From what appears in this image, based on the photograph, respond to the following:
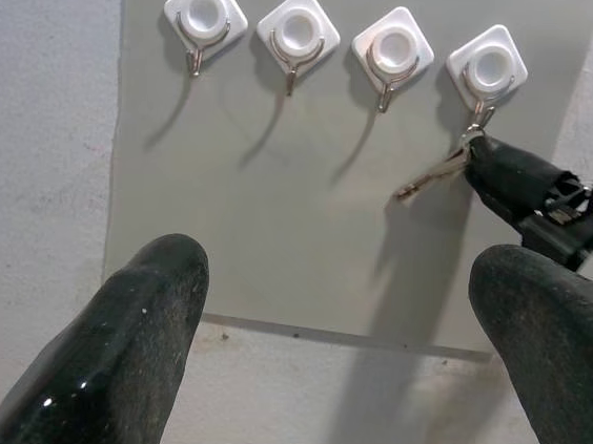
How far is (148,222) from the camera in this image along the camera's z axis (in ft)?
0.984

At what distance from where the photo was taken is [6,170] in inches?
11.60

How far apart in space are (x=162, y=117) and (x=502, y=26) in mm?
228

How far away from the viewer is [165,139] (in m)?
0.287

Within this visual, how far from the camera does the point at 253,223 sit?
0.298 meters

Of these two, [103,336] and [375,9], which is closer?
[103,336]

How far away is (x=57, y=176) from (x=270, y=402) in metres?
0.225

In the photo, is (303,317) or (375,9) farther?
(303,317)

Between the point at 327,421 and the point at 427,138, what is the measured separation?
0.748ft

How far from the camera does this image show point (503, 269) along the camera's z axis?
0.294 ft

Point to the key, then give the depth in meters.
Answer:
(433, 177), 0.289 meters

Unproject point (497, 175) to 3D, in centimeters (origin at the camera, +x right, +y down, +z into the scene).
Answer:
(11.5, -2.6, 24.0)

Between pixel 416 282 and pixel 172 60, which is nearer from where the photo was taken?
pixel 172 60

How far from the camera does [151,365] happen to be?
6.9 cm

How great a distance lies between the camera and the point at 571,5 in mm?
269

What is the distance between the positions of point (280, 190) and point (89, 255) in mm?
144

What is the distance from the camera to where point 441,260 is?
0.303 m

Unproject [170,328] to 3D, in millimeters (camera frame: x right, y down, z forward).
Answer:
(-22, 19, 77)
